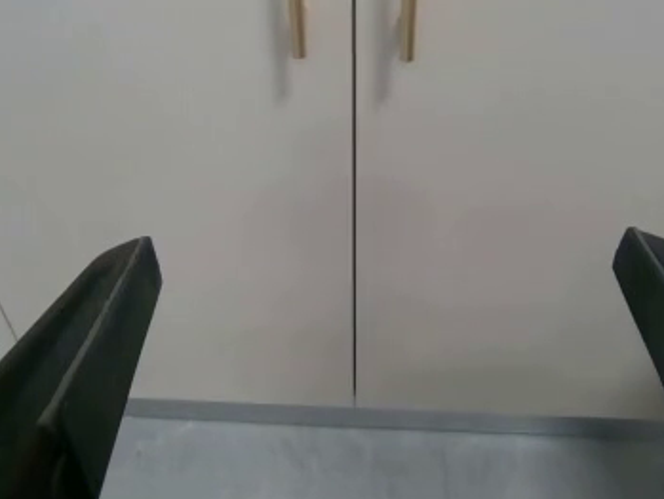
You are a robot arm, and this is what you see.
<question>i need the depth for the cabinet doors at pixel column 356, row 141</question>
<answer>51.2 cm</answer>
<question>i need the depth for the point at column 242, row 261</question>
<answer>59.4 cm</answer>
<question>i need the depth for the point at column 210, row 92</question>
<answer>49.3 cm</answer>
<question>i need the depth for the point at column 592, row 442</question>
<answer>79.4 cm</answer>
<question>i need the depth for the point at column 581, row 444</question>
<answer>79.4 cm</answer>
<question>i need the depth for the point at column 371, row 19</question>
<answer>45.3 cm</answer>
